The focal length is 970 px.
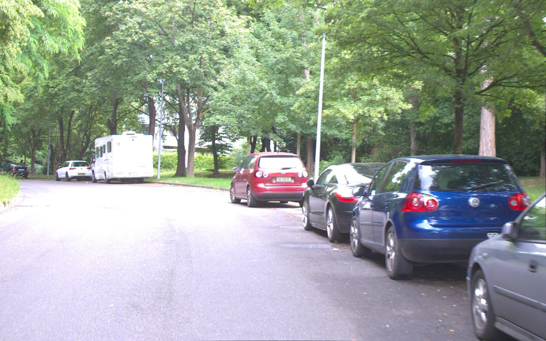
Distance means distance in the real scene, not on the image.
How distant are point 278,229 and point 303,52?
2026 cm

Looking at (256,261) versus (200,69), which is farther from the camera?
(200,69)

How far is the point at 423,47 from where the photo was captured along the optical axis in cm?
2212

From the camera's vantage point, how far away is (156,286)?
37.0ft

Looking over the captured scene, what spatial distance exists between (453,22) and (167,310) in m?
12.7

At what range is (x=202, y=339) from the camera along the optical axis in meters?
8.06

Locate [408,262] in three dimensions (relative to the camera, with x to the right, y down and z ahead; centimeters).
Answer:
(161, 111, 1139)

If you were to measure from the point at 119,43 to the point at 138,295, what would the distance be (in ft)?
138

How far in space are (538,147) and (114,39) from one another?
83.9 feet

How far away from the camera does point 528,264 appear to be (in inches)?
274

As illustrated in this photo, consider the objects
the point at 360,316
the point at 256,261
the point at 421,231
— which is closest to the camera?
the point at 360,316

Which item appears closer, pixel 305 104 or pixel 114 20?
pixel 305 104

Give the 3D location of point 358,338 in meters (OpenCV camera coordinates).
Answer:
(0.73, 1.42, 8.14)

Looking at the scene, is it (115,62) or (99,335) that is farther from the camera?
(115,62)

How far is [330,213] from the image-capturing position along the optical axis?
57.0 feet

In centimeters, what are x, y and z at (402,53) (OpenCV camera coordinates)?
(306, -262, 2262)

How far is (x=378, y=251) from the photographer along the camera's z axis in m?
13.2

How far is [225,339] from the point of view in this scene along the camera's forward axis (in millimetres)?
7981

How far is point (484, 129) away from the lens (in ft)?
133

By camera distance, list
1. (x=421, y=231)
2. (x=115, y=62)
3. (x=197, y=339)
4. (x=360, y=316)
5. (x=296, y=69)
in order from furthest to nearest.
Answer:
(x=115, y=62) > (x=296, y=69) > (x=421, y=231) > (x=360, y=316) > (x=197, y=339)

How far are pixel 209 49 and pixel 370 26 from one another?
26.5m

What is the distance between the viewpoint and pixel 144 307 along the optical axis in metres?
9.73

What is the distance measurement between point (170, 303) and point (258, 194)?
17.3 metres
